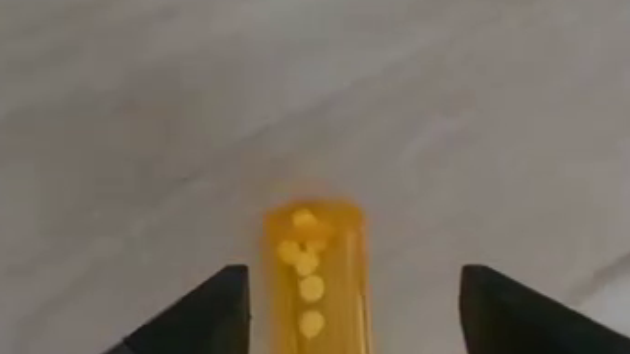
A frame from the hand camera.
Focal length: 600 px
**Is the orange medicine bottle seen at x=322, y=336 less than 0.06m away from where the picture was taken?**
Nope

**What distance separates point x=439, y=292 from the camera? (in metres) Number only.**
0.168

**How far does point x=581, y=211 lie from the point of view of this shot? (in metres) Number only.**
0.184

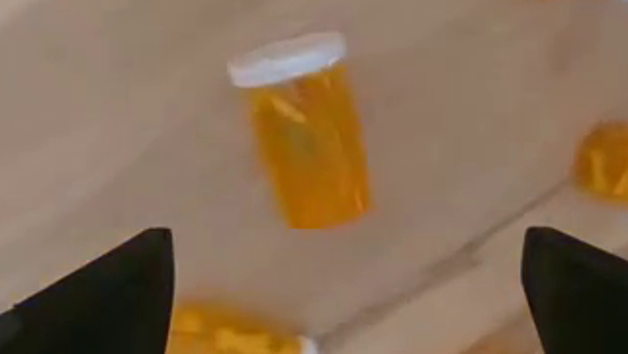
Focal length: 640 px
**Is point x=360, y=63 less than 0.1m away from where the picture was taken?**
Nope

**What distance separates the fallen bottle seen at x=304, y=135 from the camera? (in metres) Number only.**
0.231

**How far does point x=210, y=194 lie from the point of view of this shot? (in metres) Number only.**
0.267

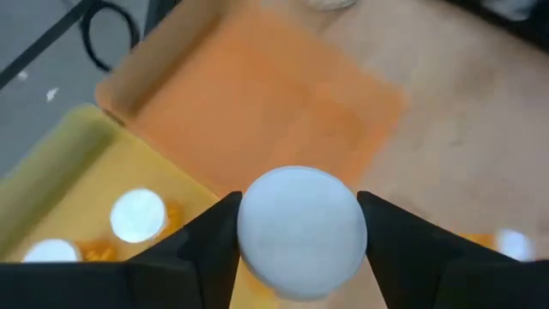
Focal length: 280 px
**Is point x=60, y=189 less than 0.4m away from where the picture was taken?**
Yep

**What distance separates the orange bin seen at x=256, y=112 from the camera? (in metres) Number only.**
0.331

**How far does the yellow bin seen at x=77, y=172 lie from the point of view of this shot? (in metres) Number only.**
0.297

